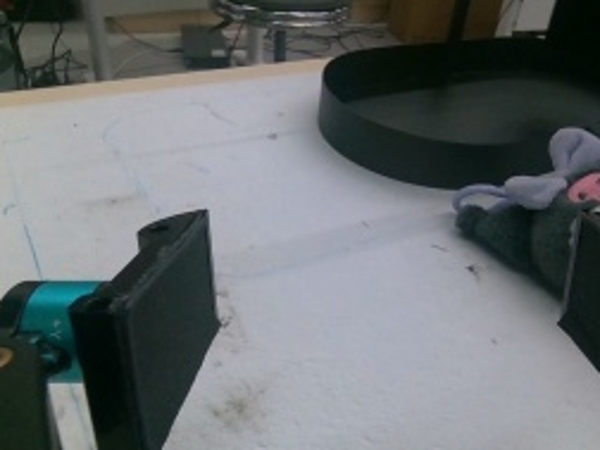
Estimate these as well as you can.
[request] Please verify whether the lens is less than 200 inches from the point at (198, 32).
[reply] yes
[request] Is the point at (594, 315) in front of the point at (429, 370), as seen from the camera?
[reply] yes
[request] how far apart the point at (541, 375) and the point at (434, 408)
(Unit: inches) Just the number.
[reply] 1.9
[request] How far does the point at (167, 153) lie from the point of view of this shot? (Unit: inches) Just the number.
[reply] 12.0
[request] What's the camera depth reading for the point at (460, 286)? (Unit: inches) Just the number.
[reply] 8.9
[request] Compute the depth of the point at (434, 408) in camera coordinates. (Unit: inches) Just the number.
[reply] 6.9
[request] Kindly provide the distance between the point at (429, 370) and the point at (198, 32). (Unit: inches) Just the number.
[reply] 91.2
